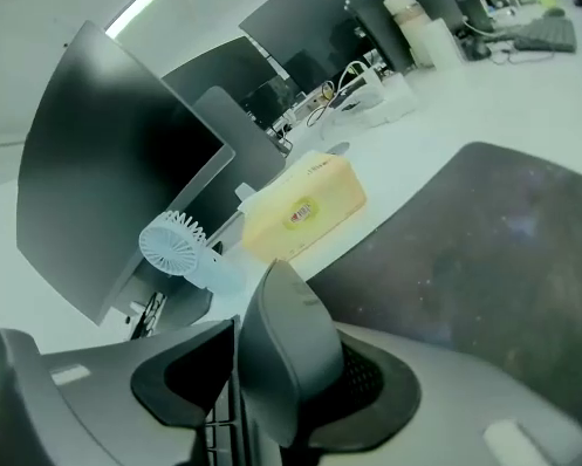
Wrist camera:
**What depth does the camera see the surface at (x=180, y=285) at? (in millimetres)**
around 326 millimetres

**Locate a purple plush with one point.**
not found

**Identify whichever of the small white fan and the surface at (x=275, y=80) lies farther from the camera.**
the surface at (x=275, y=80)

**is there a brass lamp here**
no

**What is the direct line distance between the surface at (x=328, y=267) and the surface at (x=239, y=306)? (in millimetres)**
around 112 millimetres

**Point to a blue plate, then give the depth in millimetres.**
not in this picture

